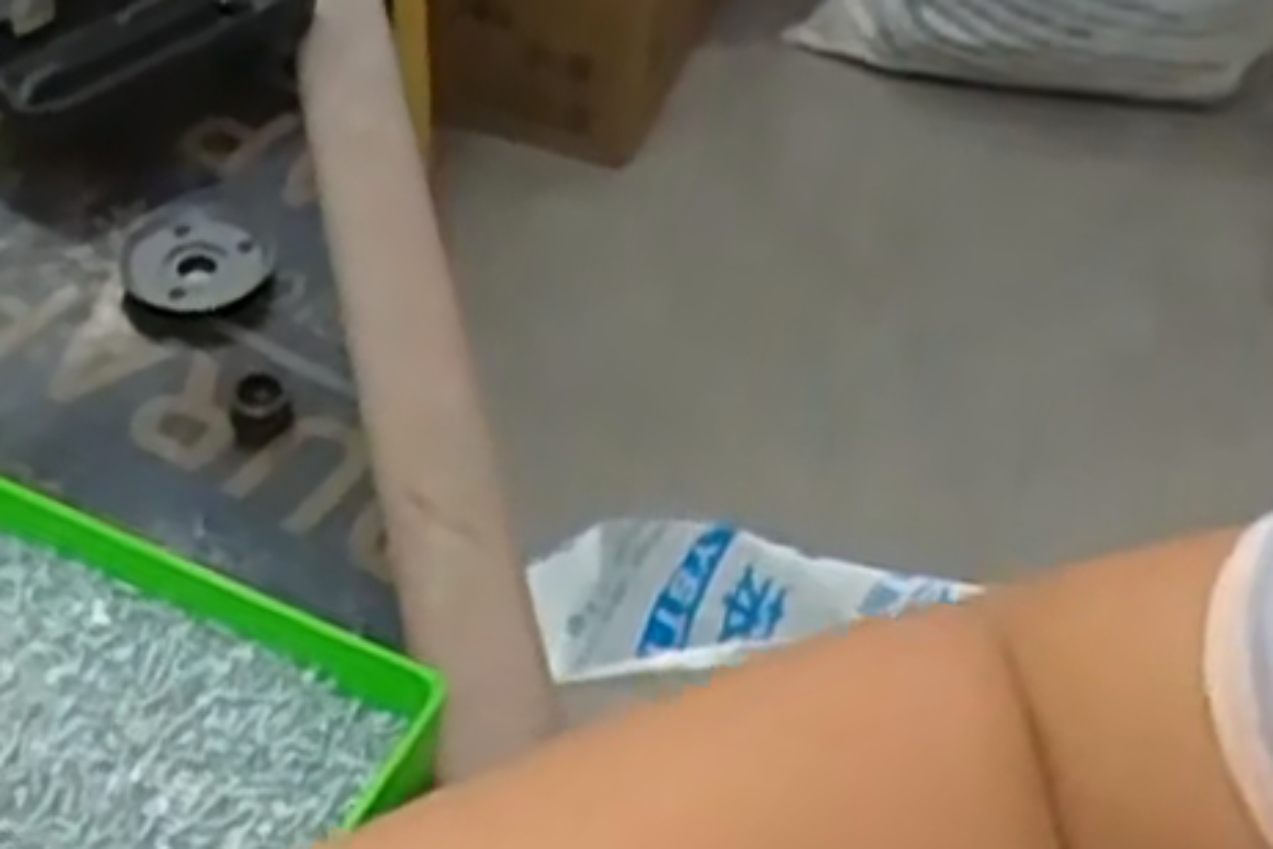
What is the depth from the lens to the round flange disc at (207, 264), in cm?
53.1
